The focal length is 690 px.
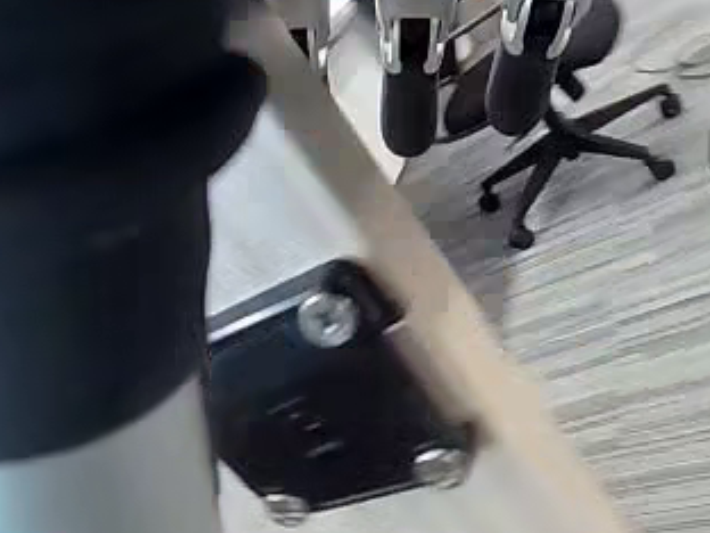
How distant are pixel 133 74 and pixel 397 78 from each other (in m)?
0.136

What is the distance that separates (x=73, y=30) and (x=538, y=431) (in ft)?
0.353

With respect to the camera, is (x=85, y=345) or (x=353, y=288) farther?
(x=353, y=288)

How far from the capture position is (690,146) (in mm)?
1583

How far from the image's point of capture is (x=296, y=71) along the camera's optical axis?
0.347 ft

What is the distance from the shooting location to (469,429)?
0.116 meters

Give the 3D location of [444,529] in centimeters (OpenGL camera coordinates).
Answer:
(1.8, -5.2, -13.4)

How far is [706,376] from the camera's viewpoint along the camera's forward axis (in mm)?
1057

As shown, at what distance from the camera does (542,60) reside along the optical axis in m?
0.167

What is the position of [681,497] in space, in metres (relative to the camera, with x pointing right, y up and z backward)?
(0.442, -0.315, -0.927)

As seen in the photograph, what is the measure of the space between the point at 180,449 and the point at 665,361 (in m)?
1.197

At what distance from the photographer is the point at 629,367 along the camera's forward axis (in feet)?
3.834

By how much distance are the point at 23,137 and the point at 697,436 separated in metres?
1.099

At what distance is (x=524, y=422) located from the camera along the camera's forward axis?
0.404 ft

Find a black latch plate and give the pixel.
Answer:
(324, 392)

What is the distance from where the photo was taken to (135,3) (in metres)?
0.044

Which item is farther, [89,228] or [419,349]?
[419,349]
